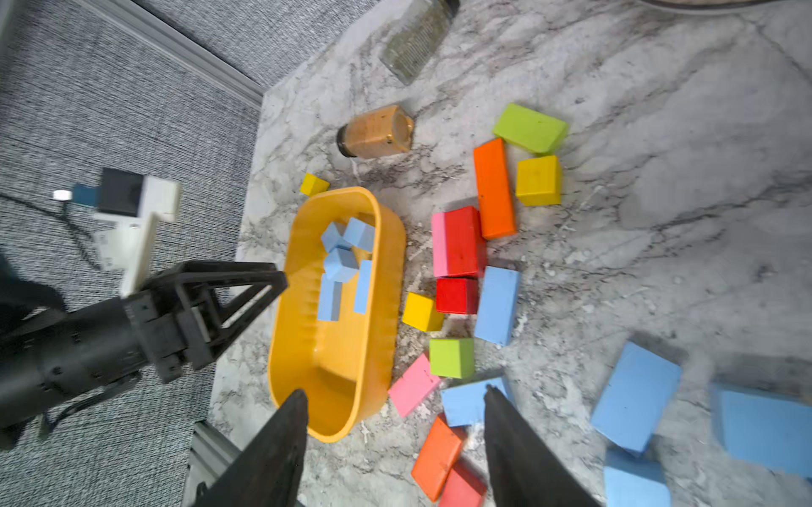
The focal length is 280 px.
Q: Horizontally speaking, is the blue block seen at <644, 382> between the red block seen at <458, 291> and the right edge of the image?
A: Yes.
Q: If the box drawn around the blue block seen at <644, 382> is expanded until it covers the red block seen at <458, 291> too, which vertical edge of the box stays where it was, the right or left one?
A: Right.
Q: If the gripper moved right, as seen from its wrist camera, would that carry it toward the yellow cube seen at <539, 171>?
A: Yes.
Q: Moving your eyes upward from the bottom of the picture, which do you hit first: the blue block seen at <644, 382> or the yellow cube seen at <539, 171>?
A: The blue block.
Q: Using top-left origin pixel coordinates, which of the yellow cube seen at <539, 171> or the red block seen at <458, 291> has the minimum vertical coordinate?
A: The yellow cube.
